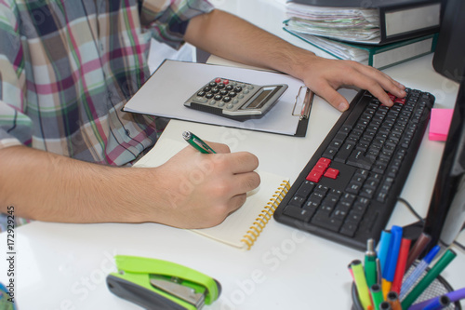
Query: Can the hand, opened 10 inches, get around the spiral notebook?
A. No
B. Yes
Result: B.
Query: What's the depth of the black keyboard in this frame?
A. 17.4 inches
B. 42.1 inches
C. 11.2 inches
D. 27.1 inches
Result: B.
Query: The calculator — how long is it?
A. 20.2 inches
B. 6.9 inches
C. 11.8 inches
Result: B.
Query: What's the end-to-end length of the spiral notebook?
A. 5.7 inches
B. 16.8 inches
C. 8.2 inches
D. 11.7 inches
Result: C.
Query: how far away is the calculator from the camera in this shot
A. 23.9 inches
B. 49.0 inches
C. 100.2 inches
D. 11.7 inches
Result: B.
Query: Between the two, the green stapler and the clipboard, which is the larger?
A. the clipboard
B. the green stapler
Result: A.
